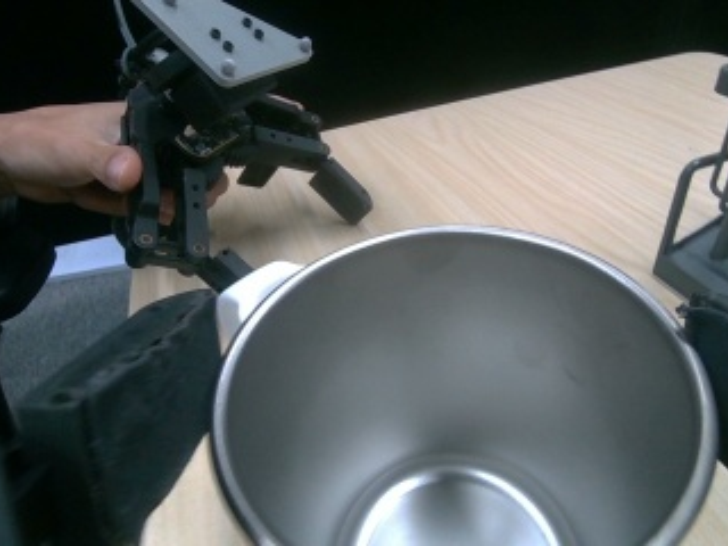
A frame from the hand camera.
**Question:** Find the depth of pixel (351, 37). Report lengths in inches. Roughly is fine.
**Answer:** approximately 34 in

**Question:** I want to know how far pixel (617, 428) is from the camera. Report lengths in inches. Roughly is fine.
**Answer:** approximately 4 in

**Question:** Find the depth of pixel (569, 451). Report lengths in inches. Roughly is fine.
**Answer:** approximately 4 in

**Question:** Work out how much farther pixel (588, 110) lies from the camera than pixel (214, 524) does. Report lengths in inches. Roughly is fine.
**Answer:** approximately 10 in

